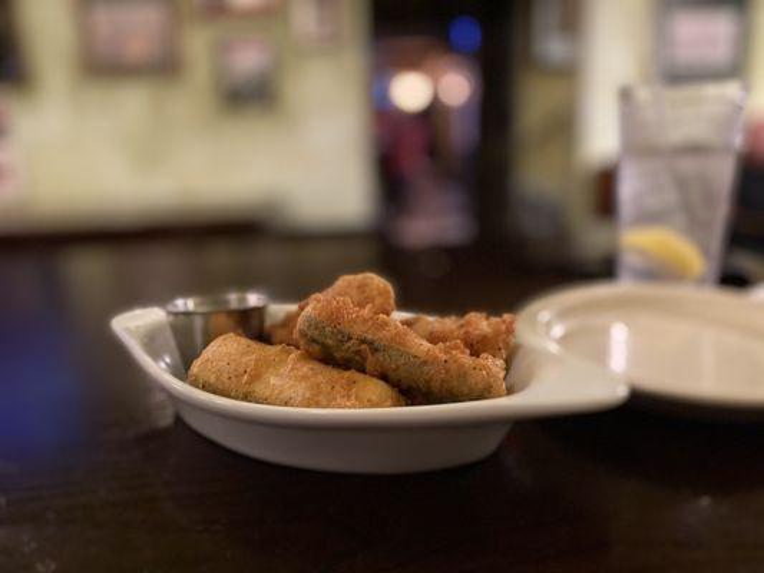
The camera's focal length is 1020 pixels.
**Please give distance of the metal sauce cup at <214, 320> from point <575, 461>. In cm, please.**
20

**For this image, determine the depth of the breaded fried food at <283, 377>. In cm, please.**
45

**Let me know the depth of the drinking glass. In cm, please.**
81

